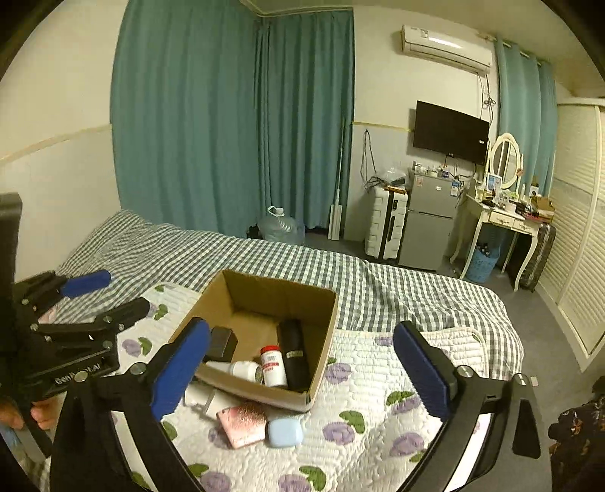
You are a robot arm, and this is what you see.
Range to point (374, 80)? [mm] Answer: 1599 millimetres.
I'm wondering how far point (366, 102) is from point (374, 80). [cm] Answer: That's roughly 24.8 centimetres.
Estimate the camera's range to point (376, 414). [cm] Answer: Close to 29.0 centimetres.
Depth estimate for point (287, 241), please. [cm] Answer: I'd say 178.1 centimetres.
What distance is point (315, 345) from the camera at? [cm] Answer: I'd say 40.6 centimetres.
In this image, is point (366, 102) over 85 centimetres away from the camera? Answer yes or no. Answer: Yes
